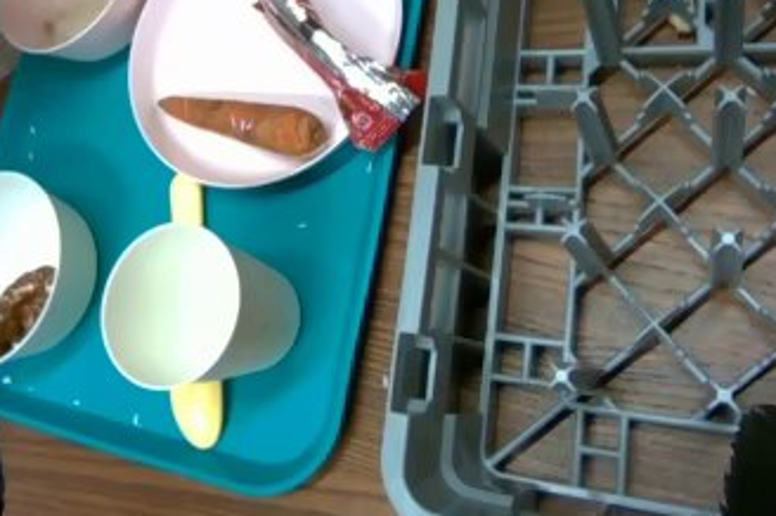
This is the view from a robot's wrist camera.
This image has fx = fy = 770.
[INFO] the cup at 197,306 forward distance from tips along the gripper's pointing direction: 23.5 centimeters
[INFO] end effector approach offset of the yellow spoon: 25.1 centimeters
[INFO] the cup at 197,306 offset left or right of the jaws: 8.1 centimeters to the left
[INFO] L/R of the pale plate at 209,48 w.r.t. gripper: left
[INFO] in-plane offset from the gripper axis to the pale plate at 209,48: 10.1 centimeters to the left, 6.8 centimeters down
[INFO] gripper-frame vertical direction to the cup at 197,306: down
